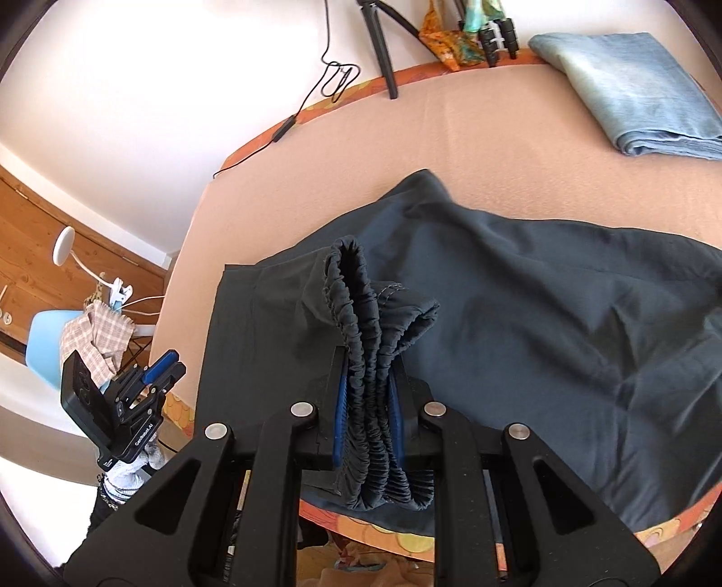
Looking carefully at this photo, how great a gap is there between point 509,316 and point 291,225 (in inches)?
10.80

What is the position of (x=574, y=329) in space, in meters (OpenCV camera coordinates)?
(0.140, 0.028, 0.144)

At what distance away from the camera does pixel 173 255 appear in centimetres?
149.6

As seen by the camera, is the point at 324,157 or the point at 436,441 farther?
the point at 324,157

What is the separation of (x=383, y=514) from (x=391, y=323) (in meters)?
0.15

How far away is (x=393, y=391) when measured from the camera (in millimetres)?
88

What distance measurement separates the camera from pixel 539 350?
154mm

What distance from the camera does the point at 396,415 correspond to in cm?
7.7

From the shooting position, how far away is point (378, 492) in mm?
112

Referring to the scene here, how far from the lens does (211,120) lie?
1.704 ft

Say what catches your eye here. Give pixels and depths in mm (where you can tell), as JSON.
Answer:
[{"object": "white clip lamp", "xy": [68, 249]}, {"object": "dark pants", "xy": [519, 325], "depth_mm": 165}]

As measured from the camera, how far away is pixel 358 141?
0.34 meters

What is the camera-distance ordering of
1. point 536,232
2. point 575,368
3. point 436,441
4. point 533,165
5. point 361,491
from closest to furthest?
1. point 436,441
2. point 361,491
3. point 575,368
4. point 536,232
5. point 533,165

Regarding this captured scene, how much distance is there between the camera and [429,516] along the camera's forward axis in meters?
0.13

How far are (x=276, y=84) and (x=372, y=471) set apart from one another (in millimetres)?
609

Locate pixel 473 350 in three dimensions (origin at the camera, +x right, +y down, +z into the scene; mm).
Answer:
(74, 42, 174)

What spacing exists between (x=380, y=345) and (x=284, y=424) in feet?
0.16

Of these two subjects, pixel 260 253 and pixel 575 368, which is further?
pixel 260 253
